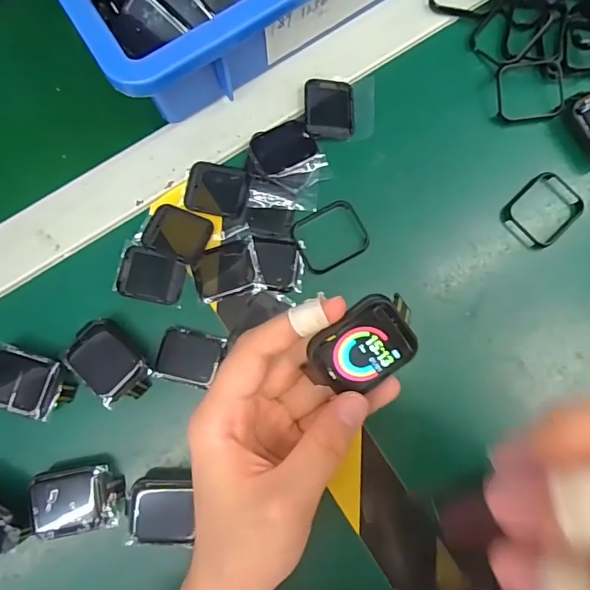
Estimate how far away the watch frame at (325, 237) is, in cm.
30.5
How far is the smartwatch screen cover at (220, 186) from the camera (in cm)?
30.7
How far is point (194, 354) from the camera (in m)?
0.293
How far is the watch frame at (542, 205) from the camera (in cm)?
31.1
